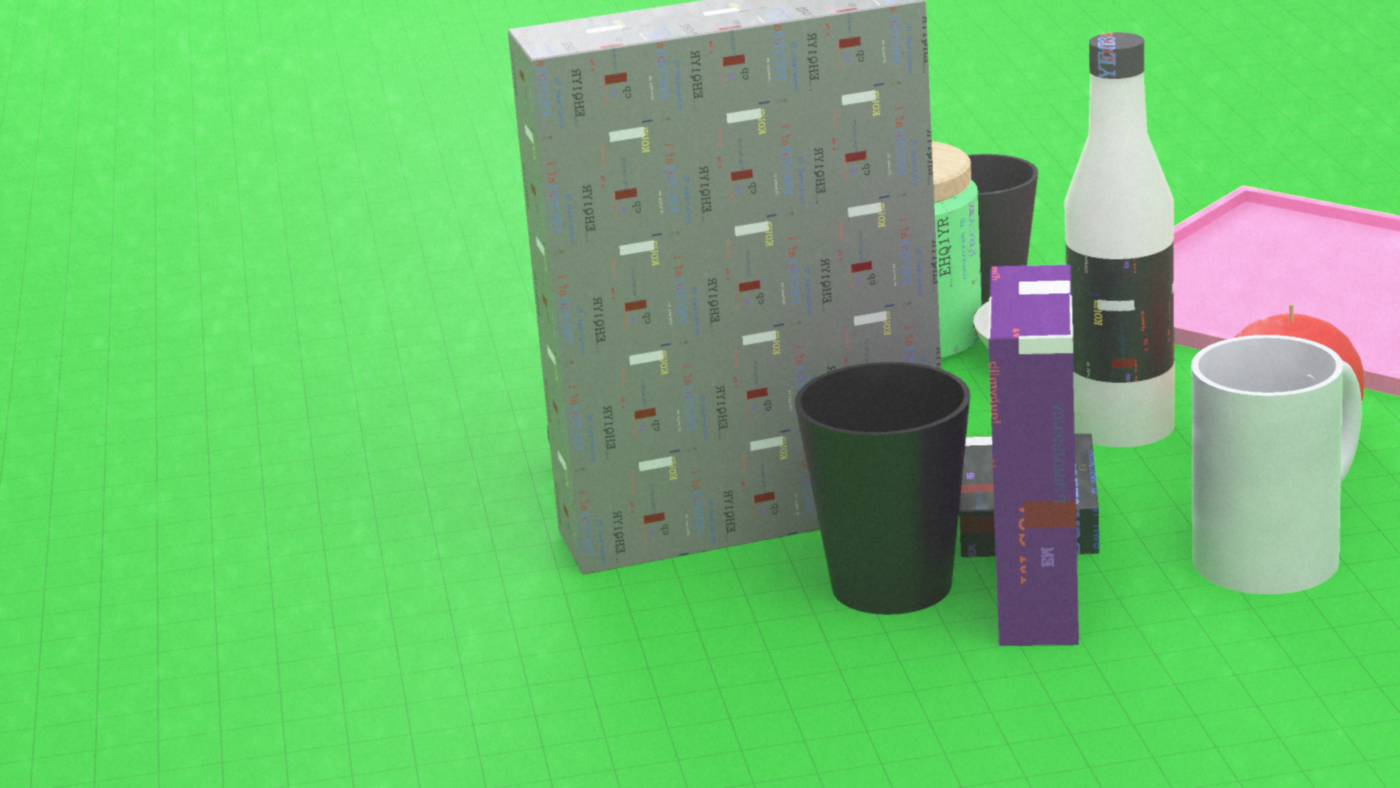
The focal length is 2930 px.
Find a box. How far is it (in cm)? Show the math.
Location: (1033, 454)
Endpoints: (1028, 266), (1037, 645)
Size in the image = √((1037 − 1028)² + (645 − 266)²) = 379 px
Real size ≈ 18.9 cm
Depth = focal length × real size ÷ size in the image = 2930 × 18.9 ÷ 379 = 146.1 cm
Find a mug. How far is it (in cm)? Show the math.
Location: (1270, 461)
Endpoints: (1277, 336), (1277, 593)
Size in the image = 593 − 336 = 257 px
Real size ≈ 13.3 cm
Depth = focal length × real size ÷ size in the image = 2930 × 13.3 ÷ 257 = 151.6 cm
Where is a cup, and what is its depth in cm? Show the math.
Location: (886, 480)
Endpoints: (882, 362), (882, 614)
Size in the image = 614 − 362 = 252 px
Real size ≈ 13.2 cm
Depth = focal length × real size ÷ size in the image = 2930 × 13.2 ÷ 252 = 153.5 cm
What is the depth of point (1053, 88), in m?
2.25
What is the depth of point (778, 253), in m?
1.52
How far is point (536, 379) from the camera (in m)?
1.81
